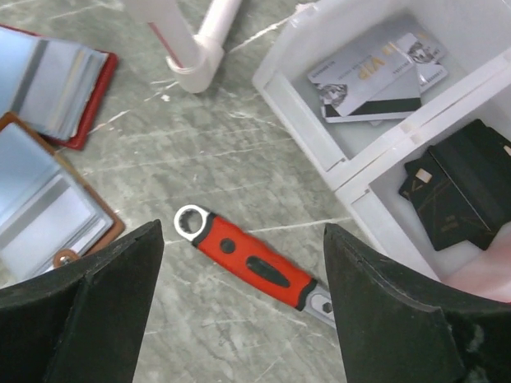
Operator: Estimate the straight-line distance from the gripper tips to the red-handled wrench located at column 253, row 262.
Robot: 15.5 cm
